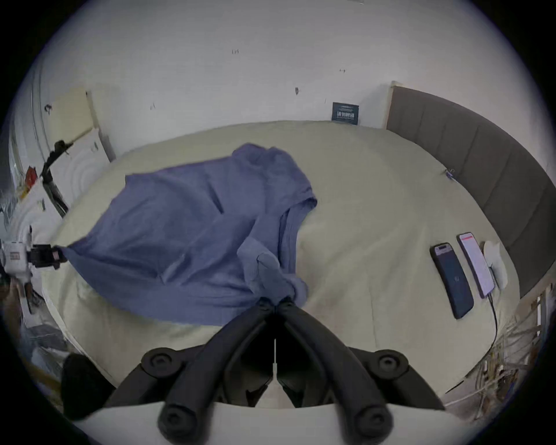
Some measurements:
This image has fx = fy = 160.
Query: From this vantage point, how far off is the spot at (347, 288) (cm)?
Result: It's roughly 20.0 cm from the lens.
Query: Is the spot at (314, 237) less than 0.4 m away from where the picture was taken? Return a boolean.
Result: True
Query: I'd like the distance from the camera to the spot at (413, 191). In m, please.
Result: Roughly 0.323 m from the viewpoint.
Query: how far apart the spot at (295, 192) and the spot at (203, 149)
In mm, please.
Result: About 492 mm.
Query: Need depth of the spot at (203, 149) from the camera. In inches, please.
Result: 22.4 in or so.
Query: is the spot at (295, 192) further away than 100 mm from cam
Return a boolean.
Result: True
